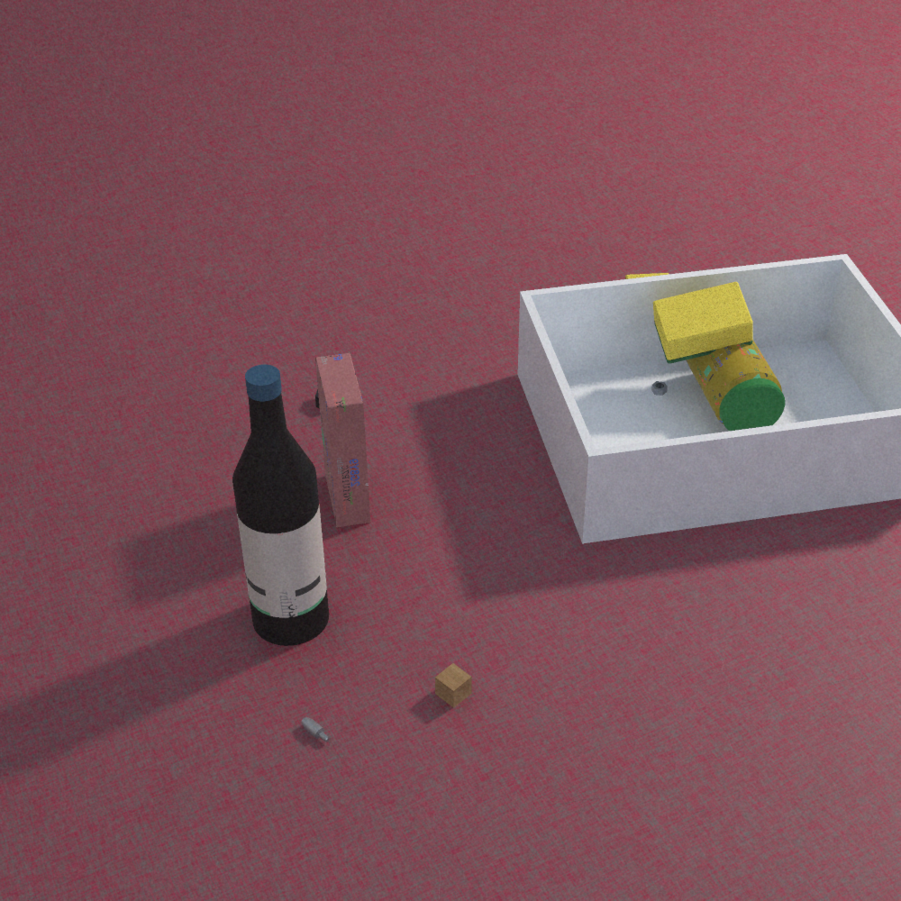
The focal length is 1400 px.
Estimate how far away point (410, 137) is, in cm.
216.3
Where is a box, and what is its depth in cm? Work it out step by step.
Position in the image: (343, 439)
Opposite edges: (337, 354), (351, 524)
Size in pixels = √((351 - 337)² + (524 - 354)²) = 171 px
Physical size ≈ 18.3 cm
Distance from the camera = focal length · physical size / size in pixels = 1400 · 18.3 / 171 = 149.8 cm
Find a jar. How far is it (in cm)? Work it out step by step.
Position in the image: (740, 386)
Opposite edges: (709, 403), (771, 369)
Size in pixels = √((771 - 709)² + (403 - 369)²) = 71 px
Physical size ≈ 7.8 cm
Distance from the camera = focal length · physical size / size in pixels = 1400 · 7.8 / 71 = 153.8 cm
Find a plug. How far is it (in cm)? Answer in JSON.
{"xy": [314, 729], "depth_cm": 127.4}
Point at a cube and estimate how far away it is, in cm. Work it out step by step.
Position in the image: (453, 685)
Opposite edges: (438, 674), (467, 696)
Size in pixels = √((467 - 438)² + (696 - 674)²) = 36 px
Physical size ≈ 3.4 cm
Distance from the camera = focal length · physical size / size in pixels = 1400 · 3.4 / 36 = 132.2 cm
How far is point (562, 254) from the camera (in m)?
1.904
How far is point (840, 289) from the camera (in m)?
1.684
